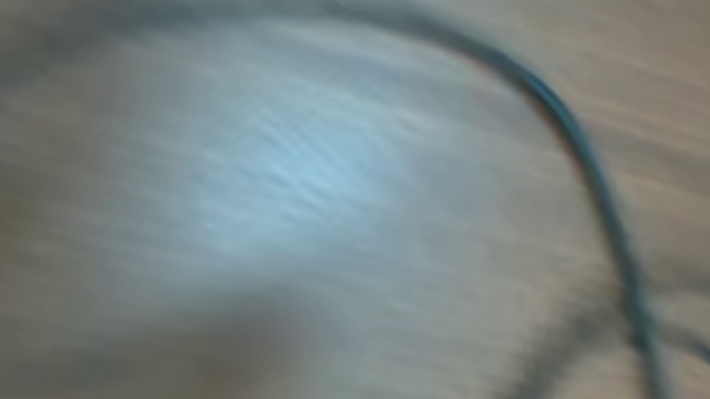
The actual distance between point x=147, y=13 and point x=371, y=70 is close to 6.1 centimetres.
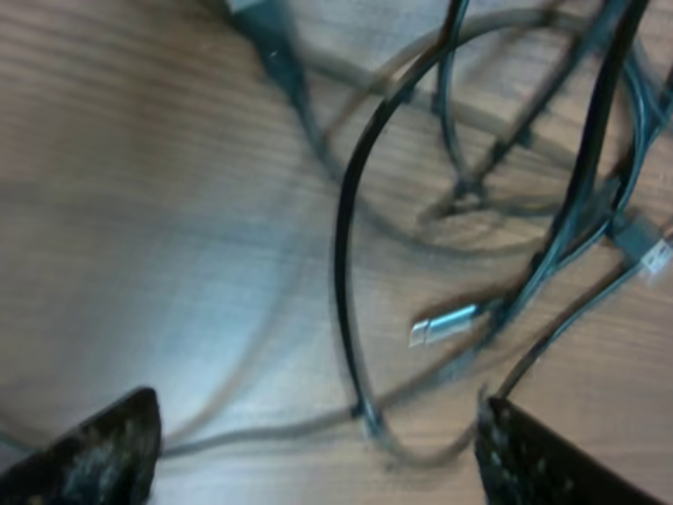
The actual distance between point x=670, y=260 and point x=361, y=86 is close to 16.4 centimetres.
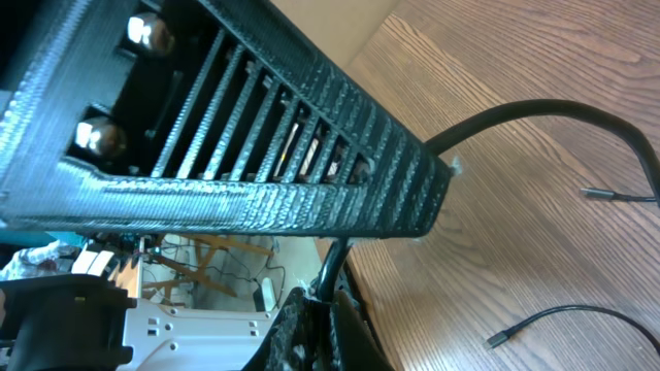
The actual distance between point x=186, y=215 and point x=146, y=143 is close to 1.7 centimetres.
